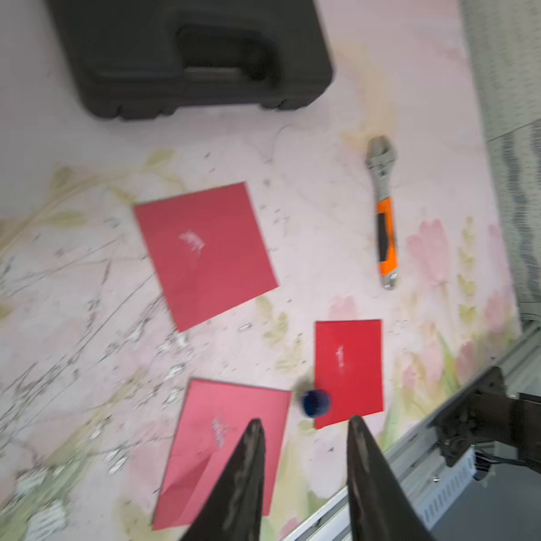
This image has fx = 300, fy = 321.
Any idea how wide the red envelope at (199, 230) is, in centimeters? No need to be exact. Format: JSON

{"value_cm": 10}

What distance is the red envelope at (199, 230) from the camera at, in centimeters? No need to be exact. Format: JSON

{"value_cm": 29}

